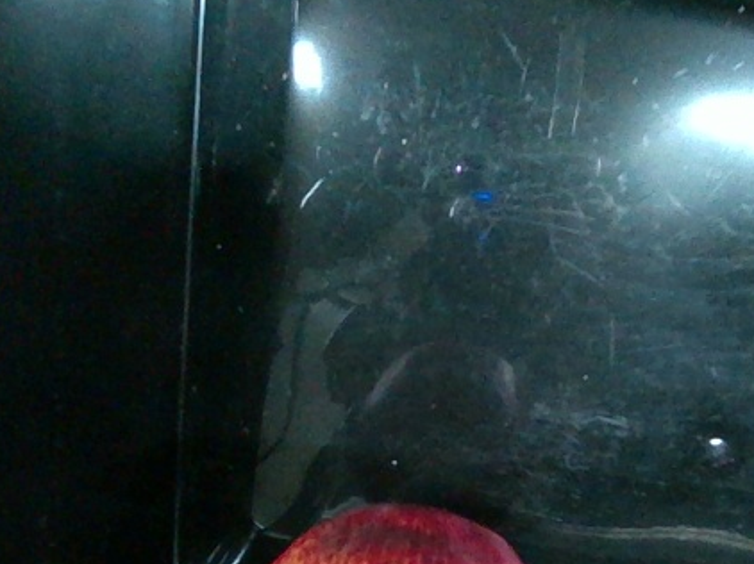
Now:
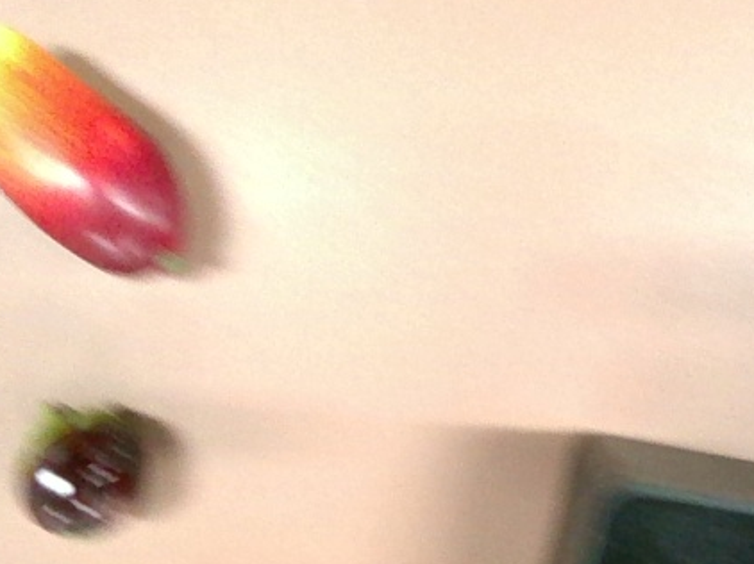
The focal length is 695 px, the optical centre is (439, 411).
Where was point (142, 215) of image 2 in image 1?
out of view
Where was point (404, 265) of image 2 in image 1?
out of view
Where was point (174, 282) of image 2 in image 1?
out of view
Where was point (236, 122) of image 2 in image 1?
out of view
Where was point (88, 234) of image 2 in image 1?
out of view
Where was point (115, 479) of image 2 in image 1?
out of view
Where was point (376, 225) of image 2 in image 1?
out of view
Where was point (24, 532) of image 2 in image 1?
out of view
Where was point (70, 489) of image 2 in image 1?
out of view
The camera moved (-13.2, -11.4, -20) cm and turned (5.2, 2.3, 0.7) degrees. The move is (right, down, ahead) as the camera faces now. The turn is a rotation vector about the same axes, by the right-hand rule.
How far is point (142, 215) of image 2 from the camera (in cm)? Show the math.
Match in image 1: out of view, so can't triangulate
Estimated depth ≈ 30.3 cm
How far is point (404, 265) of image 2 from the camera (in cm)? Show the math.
Match in image 1: out of view, so can't triangulate
Estimated depth ≈ 34.8 cm
